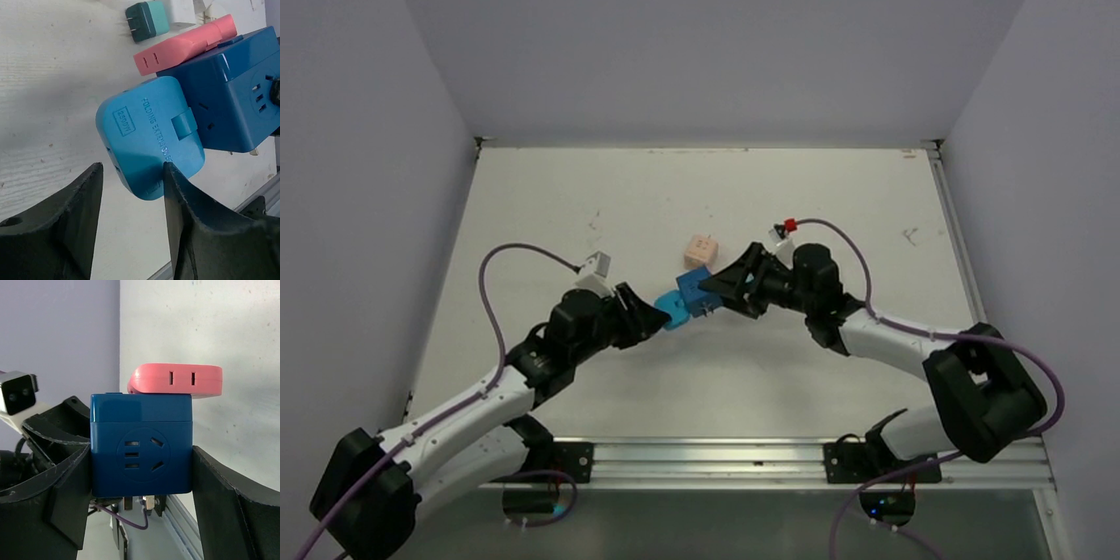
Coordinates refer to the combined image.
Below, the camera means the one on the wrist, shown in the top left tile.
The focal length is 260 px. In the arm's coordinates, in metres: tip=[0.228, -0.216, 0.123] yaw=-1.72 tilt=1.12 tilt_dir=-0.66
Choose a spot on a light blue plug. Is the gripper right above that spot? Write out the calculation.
Light blue plug: pixel (150, 138)
Where the gripper would land: (133, 165)
Error right in the image ≈ 0.004 m
Error up in the image ≈ 0.016 m
Image right, in the arm's axes = (cos(yaw), sin(yaw)) = (cos(-1.72), sin(-1.72)) = (-0.149, -0.989)
Image up, in the arm's axes = (-sin(yaw), cos(yaw)) = (0.989, -0.149)
Move = error right * image right + error up * image up = 0.004 * (-0.149, -0.989) + 0.016 * (0.989, -0.149) = (0.015, -0.006) m
Target = tip + move = (0.228, -0.216) + (0.015, -0.006) = (0.243, -0.222) m
Length of the move = sqrt(0.015^2 + (-0.006)^2) = 0.016 m
Lined up (within 0.02 m)? 0.016 < 0.02, so yes
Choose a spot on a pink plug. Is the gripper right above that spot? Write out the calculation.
Pink plug: pixel (187, 46)
Where the gripper would land: (133, 165)
Error right in the image ≈ 0.020 m
Error up in the image ≈ 0.070 m
Image right, in the arm's axes = (cos(yaw), sin(yaw)) = (cos(-1.72), sin(-1.72)) = (-0.149, -0.989)
Image up, in the arm's axes = (-sin(yaw), cos(yaw)) = (0.989, -0.149)
Move = error right * image right + error up * image up = 0.020 * (-0.149, -0.989) + 0.070 * (0.989, -0.149) = (0.066, -0.030) m
Target = tip + move = (0.228, -0.216) + (0.066, -0.030) = (0.294, -0.246) m
Length of the move = sqrt(0.066^2 + (-0.030)^2) = 0.072 m
Lined up (within 0.02 m)? 0.072 >= 0.02, so no
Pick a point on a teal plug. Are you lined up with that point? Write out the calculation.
Teal plug: pixel (147, 20)
Where the gripper would land: (133, 165)
Error right in the image ≈ 0.104 m
Error up in the image ≈ 0.150 m
Image right, in the arm's axes = (cos(yaw), sin(yaw)) = (cos(-1.72), sin(-1.72)) = (-0.149, -0.989)
Image up, in the arm's axes = (-sin(yaw), cos(yaw)) = (0.989, -0.149)
Move = error right * image right + error up * image up = 0.104 * (-0.149, -0.989) + 0.150 * (0.989, -0.149) = (0.133, -0.125) m
Target = tip + move = (0.228, -0.216) + (0.133, -0.125) = (0.361, -0.341) m
Length of the move = sqrt(0.133^2 + (-0.125)^2) = 0.183 m
Lined up (within 0.02 m)? 0.183 >= 0.02, so no
